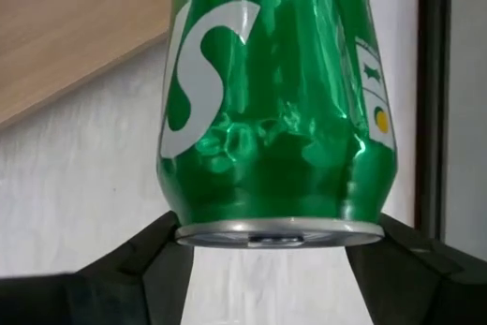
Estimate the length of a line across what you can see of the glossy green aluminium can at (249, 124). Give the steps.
True size ≈ 6.3 cm
Endpoints: (161, 124), (391, 124)
Size in the image = 391 - 161 = 230 px
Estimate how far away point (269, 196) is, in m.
0.071
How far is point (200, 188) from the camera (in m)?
0.074
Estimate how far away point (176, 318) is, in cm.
8.4
